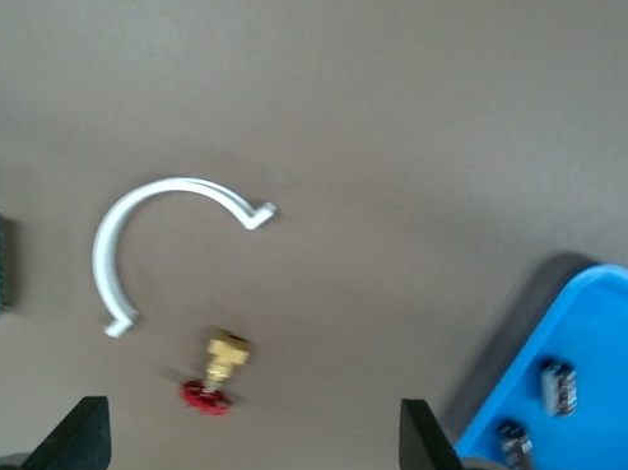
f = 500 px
Operator: Tell me how far the end effector's fingertips are from the white curved clip. I need it in m.
Robot: 0.331
